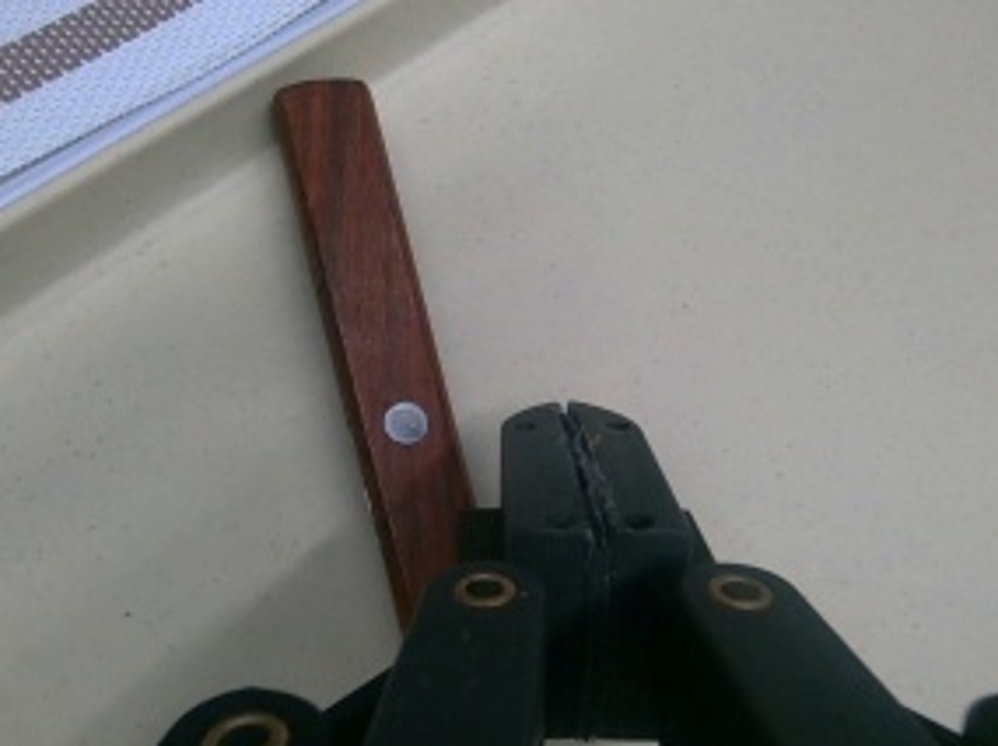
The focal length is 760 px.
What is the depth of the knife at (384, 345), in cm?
10.4
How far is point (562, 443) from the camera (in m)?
0.091
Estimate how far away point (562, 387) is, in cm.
12.4
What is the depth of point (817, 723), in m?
0.054
